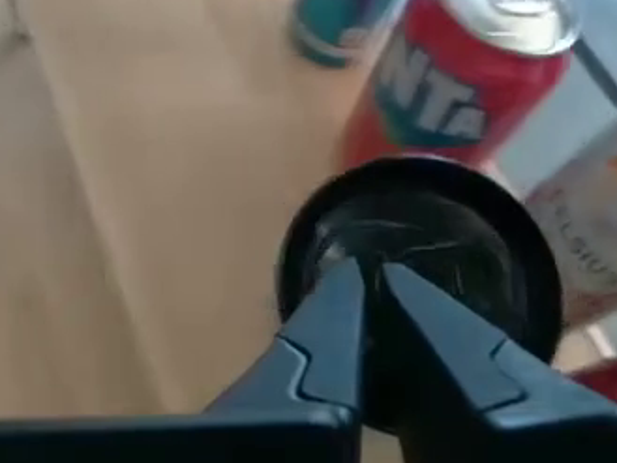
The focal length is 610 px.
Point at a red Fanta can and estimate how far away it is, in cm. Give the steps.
Location: (454, 81)
Endpoints: (391, 40), (532, 110)
Size in the image = sqrt((532 - 391)**2 + (110 - 40)**2) = 157 px
Real size ~ 5.8 cm
Distance from the camera = focal length * real size / size in the image = 610 * 5.8 / 157 = 22.5 cm
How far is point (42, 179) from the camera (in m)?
0.302
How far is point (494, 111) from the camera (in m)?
0.223
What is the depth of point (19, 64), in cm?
32.7
